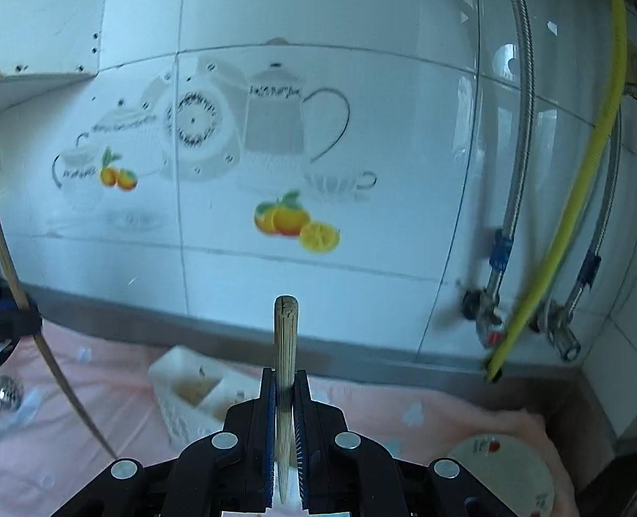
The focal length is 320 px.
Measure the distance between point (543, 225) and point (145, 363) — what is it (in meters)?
0.580

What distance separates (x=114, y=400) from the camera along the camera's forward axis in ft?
1.259

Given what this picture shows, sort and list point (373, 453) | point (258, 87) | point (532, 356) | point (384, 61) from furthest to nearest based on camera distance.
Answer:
point (532, 356) → point (258, 87) → point (384, 61) → point (373, 453)

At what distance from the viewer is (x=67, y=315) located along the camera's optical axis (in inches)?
17.25

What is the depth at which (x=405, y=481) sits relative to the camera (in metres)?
0.063

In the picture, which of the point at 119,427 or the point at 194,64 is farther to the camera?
the point at 119,427

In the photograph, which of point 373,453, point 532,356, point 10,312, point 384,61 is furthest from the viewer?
point 532,356

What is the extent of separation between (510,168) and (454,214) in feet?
0.299

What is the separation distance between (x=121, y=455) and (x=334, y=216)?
1.347 ft

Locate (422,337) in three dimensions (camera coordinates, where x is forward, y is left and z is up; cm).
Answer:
(40.9, -14.2, -10.1)

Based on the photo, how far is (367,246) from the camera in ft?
1.207

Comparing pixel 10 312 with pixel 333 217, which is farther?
pixel 333 217

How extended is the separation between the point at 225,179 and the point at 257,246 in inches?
3.50

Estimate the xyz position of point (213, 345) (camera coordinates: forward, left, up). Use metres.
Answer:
(0.419, 0.146, -0.120)

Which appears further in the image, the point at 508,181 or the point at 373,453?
the point at 508,181

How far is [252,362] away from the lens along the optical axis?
1.378 ft

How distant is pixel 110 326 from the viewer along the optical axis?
0.431 meters

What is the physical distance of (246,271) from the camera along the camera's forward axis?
15.61 inches

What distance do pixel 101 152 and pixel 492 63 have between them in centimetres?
48.5

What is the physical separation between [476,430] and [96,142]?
665mm

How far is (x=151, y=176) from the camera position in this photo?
355 mm

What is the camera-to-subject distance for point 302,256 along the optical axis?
0.381m

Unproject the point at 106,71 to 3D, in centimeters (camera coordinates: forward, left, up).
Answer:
(29.8, 25.9, 25.6)
